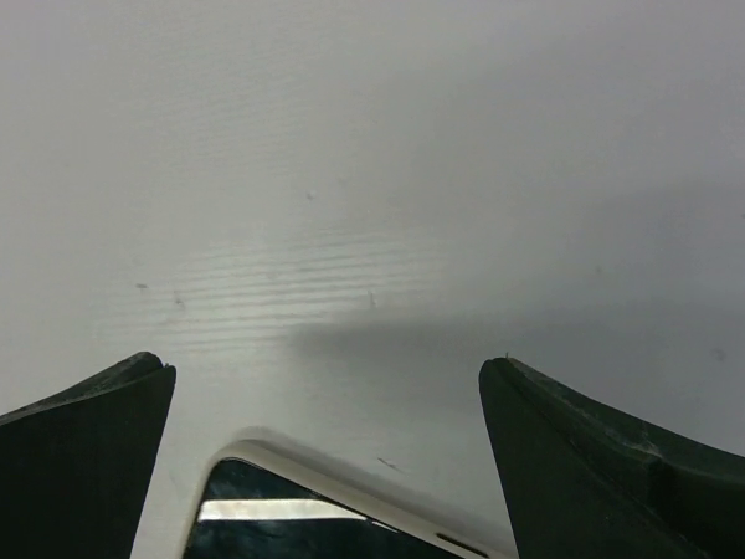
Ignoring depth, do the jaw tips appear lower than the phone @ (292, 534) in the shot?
No.
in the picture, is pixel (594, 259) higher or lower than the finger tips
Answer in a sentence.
Pixel (594, 259) is higher in the picture.
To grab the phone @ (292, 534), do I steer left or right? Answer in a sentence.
Compared with the jaws, the phone @ (292, 534) is off to the left.
